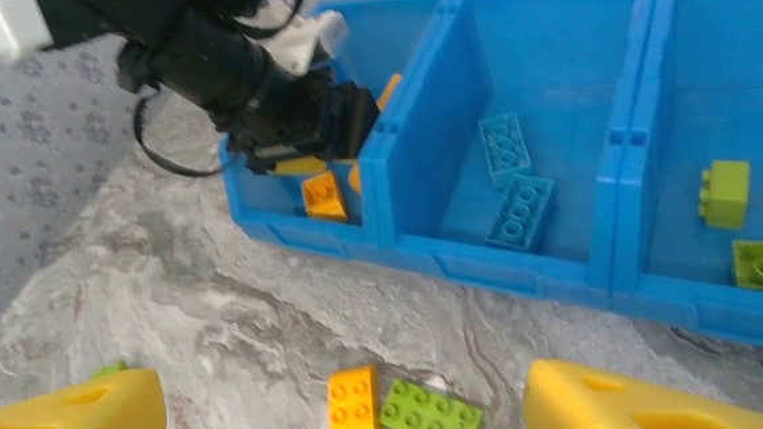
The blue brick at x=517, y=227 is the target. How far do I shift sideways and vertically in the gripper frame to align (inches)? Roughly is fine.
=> Right by 5 inches, down by 5 inches
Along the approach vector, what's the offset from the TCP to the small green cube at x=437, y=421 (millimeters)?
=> ~170 millimeters
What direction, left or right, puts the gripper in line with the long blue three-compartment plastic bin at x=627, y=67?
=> Right
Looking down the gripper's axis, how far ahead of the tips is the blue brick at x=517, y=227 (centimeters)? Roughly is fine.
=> ~27 centimeters
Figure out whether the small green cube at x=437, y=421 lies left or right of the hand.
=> Right
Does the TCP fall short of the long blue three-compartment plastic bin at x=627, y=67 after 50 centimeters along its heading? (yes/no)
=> No
